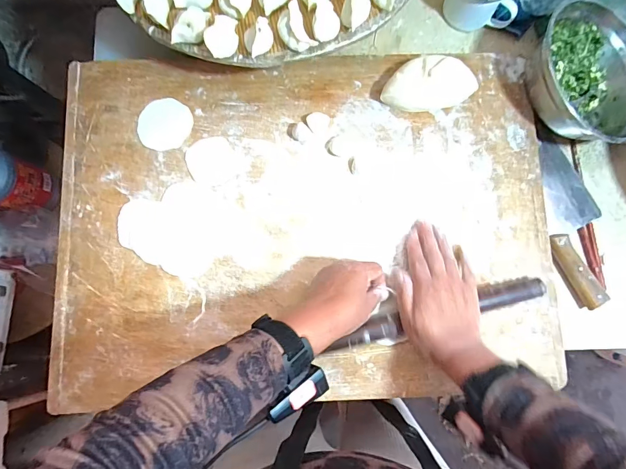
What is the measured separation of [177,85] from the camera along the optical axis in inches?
21.57

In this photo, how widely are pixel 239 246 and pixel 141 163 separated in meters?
0.18

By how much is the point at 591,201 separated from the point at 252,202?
0.51 meters

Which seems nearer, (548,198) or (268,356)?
(268,356)

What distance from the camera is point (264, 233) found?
0.52 m

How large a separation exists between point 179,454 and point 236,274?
0.26m

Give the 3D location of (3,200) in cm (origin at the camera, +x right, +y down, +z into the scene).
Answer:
(-71.2, -7.9, 85.9)

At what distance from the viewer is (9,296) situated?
30.10 inches

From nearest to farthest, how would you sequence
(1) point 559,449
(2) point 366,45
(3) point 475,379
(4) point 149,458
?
(4) point 149,458, (1) point 559,449, (3) point 475,379, (2) point 366,45

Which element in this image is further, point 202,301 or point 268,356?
point 202,301

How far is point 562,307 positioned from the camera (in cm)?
56.9

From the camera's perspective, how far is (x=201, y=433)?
0.28 m

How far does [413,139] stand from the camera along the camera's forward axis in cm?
54.3

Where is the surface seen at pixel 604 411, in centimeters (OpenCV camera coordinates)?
(99.0, 60.0, 127.2)

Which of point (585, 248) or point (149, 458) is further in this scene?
point (585, 248)

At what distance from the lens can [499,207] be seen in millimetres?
532

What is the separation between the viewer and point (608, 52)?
57.8 centimetres

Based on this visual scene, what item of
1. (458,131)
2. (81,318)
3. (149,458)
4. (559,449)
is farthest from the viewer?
(458,131)

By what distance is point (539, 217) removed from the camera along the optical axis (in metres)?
0.53

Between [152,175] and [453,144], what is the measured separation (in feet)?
1.42

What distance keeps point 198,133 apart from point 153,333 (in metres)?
0.28

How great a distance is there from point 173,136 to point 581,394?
60.17 inches

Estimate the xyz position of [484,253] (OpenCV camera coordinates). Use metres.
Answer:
(0.240, 0.026, 0.522)
